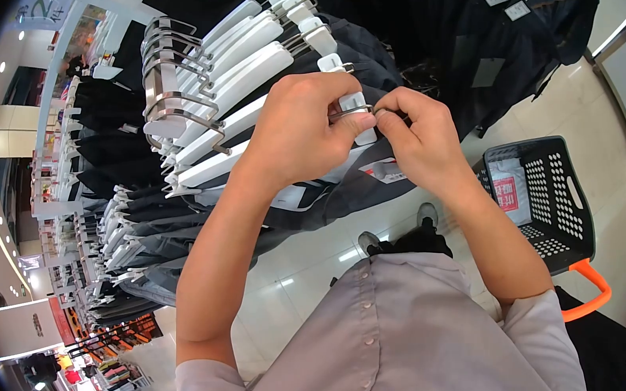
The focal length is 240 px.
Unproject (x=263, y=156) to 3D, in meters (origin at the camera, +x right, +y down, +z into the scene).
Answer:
(-0.036, -0.028, 0.175)

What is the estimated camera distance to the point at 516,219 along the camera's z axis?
37.10 inches

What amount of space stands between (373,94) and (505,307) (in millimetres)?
326

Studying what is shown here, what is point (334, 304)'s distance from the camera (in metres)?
0.329

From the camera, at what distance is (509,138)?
1035mm

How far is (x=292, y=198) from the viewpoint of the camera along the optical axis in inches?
16.57

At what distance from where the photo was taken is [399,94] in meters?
0.195

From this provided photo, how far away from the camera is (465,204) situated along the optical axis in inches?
7.59

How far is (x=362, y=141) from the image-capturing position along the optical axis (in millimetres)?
246

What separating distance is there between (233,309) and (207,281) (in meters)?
0.079

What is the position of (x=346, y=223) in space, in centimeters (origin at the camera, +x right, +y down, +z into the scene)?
(18.7, 15.7, 135.7)

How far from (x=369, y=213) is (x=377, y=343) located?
3.828 ft

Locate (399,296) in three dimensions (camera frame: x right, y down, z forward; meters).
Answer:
(0.123, 0.145, 0.312)

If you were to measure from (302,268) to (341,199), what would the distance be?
3.988ft

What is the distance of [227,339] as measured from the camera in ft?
0.833

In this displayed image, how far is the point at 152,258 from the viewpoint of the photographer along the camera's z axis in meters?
0.587
